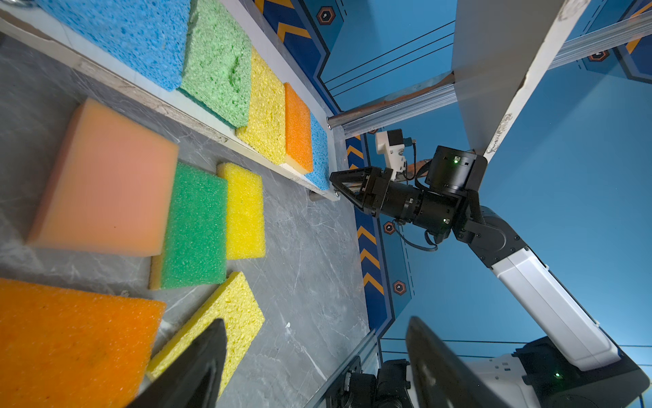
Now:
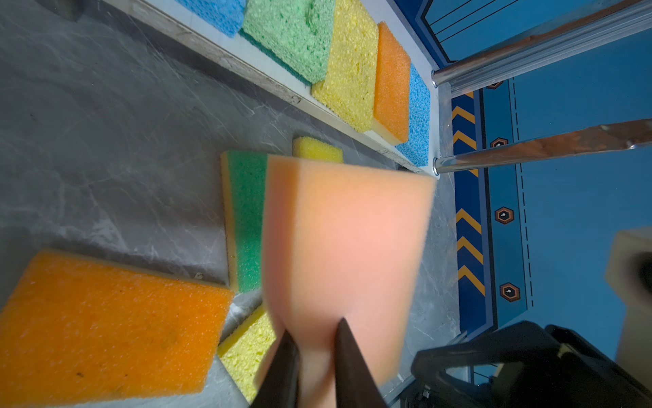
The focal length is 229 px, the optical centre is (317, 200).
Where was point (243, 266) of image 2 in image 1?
[174, 278]
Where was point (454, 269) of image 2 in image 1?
[359, 276]
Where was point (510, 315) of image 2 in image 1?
[402, 305]
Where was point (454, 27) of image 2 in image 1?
[343, 86]
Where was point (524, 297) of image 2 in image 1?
[409, 289]
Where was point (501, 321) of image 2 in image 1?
[397, 313]
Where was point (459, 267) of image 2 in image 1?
[364, 275]
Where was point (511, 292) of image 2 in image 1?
[400, 287]
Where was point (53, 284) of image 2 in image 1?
out of view
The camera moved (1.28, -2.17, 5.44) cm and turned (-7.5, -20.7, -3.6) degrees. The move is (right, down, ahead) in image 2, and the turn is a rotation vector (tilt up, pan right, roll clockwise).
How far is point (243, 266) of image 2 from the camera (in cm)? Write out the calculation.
Match in image 1: (174, 278)
Lens distortion: small
Corrected for the turn = (174, 278) rotated by (7.5, 20.7, 3.6) degrees = (271, 232)
Disparity in y = 232 - 266 = -34 px
Pixels from centre = 232 - 200 = 32 px
Depth = (focal length × move down - pixels from centre × move ahead) / disparity = (229 × (-2.17) - 32 × 5.44) / (-34) = (-496.93 - 174.08) / (-34) = -671.01 / (-34) = 19.7 cm
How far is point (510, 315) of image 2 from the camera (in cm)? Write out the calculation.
Match in image 1: (402, 305)
Lens distortion: small, but non-square pixels can throw off triangulation
Depth by eye ≈ 62.2 cm
